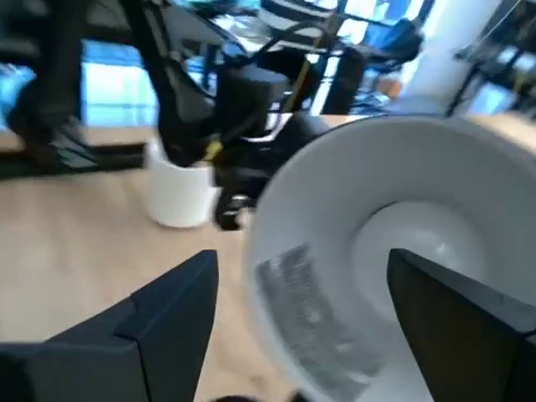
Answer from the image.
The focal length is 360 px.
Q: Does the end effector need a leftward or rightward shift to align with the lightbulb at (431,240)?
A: right
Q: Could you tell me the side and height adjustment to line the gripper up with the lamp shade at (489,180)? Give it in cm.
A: right 9.0; up 0.7
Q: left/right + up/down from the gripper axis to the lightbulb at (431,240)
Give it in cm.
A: right 7.3; down 2.9
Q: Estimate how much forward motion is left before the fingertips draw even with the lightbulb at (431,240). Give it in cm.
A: 7.4
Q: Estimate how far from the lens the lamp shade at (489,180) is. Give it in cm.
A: 16.5
